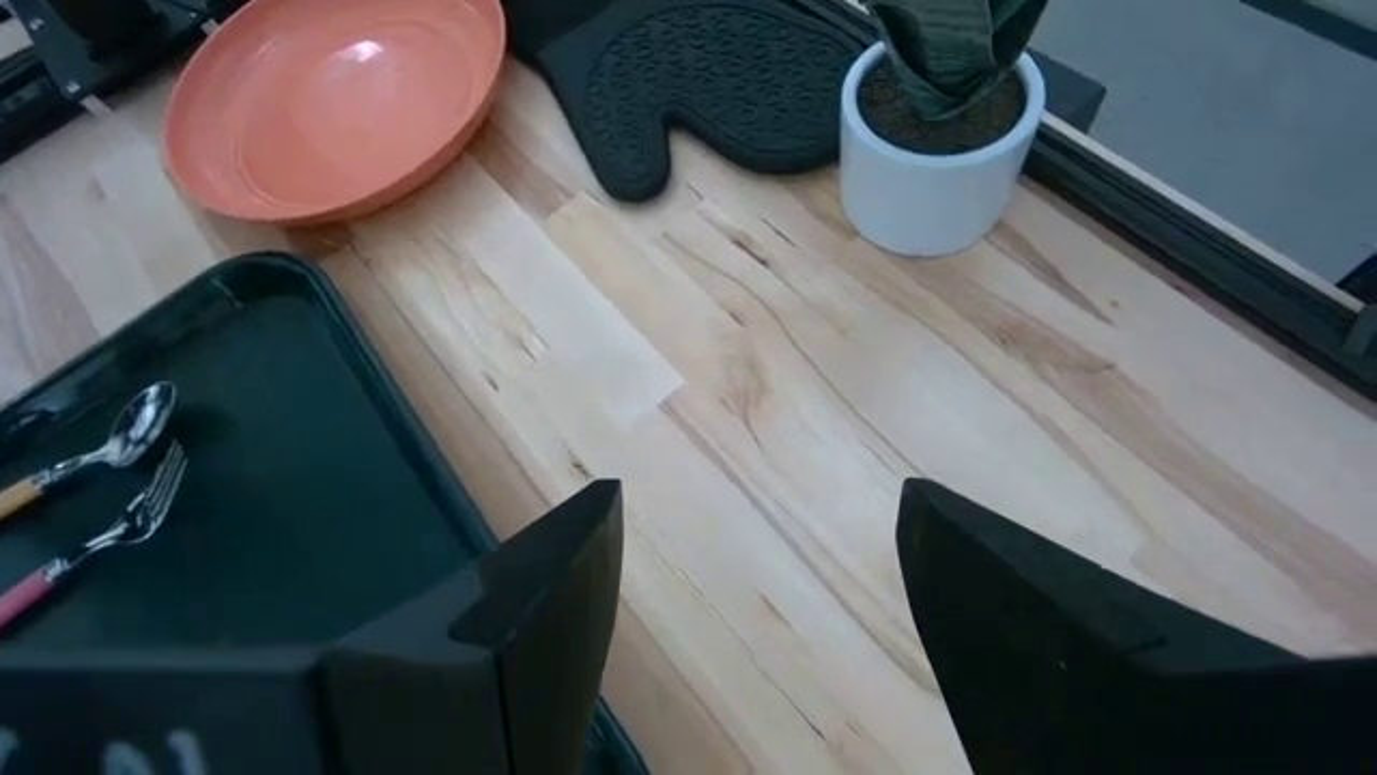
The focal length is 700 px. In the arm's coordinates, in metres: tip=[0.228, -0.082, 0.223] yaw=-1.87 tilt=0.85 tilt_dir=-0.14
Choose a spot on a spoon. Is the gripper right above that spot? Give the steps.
Spoon: at (140, 420)
Going straight down, the gripper lands at: (809, 669)
Offset right in the image ≈ -0.375 m
Offset up in the image ≈ 0.136 m
Image right, in the arm's axes = (cos(yaw), sin(yaw)) = (cos(-1.87), sin(-1.87)) = (-0.295, -0.956)
Image up, in the arm's axes = (-sin(yaw), cos(yaw)) = (0.956, -0.295)
Move = offset right * image right + offset up * image up = -0.375 * (-0.295, -0.956) + 0.136 * (0.956, -0.295) = (0.241, 0.318) m
New position = tip + move = (0.228, -0.082) + (0.241, 0.318) = (0.469, 0.236) m
Length of the move = sqrt(0.241^2 + 0.318^2) = 0.399 m
Lined up (within 0.02 m)? 0.399 >= 0.02, so no
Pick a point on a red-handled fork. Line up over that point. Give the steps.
Red-handled fork: at (136, 526)
Going straight down, the gripper lands at: (809, 669)
Offset right in the image ≈ -0.369 m
Offset up in the image ≈ 0.078 m
Image right, in the arm's axes = (cos(yaw), sin(yaw)) = (cos(-1.87), sin(-1.87)) = (-0.295, -0.956)
Image up, in the arm's axes = (-sin(yaw), cos(yaw)) = (0.956, -0.295)
Move = offset right * image right + offset up * image up = -0.369 * (-0.295, -0.956) + 0.078 * (0.956, -0.295) = (0.183, 0.330) m
New position = tip + move = (0.228, -0.082) + (0.183, 0.330) = (0.411, 0.248) m
Length of the move = sqrt(0.183^2 + 0.330^2) = 0.377 m
Lined up before the move (within 0.02 m)? 0.377 >= 0.02, so no
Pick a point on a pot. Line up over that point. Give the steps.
Pot: at (926, 201)
Going straight down, the gripper lands at: (809, 669)
Offset right in the image ≈ 0.075 m
Offset up in the image ≈ 0.212 m
Image right, in the arm's axes = (cos(yaw), sin(yaw)) = (cos(-1.87), sin(-1.87)) = (-0.295, -0.956)
Image up, in the arm's axes = (-sin(yaw), cos(yaw)) = (0.956, -0.295)
Move = offset right * image right + offset up * image up = 0.075 * (-0.295, -0.956) + 0.212 * (0.956, -0.295) = (0.181, -0.134) m
New position = tip + move = (0.228, -0.082) + (0.181, -0.134) = (0.409, -0.216) m
Length of the move = sqrt(0.181^2 + (-0.134)^2) = 0.225 m
Lined up before the move (within 0.02 m)? 0.225 >= 0.02, so no
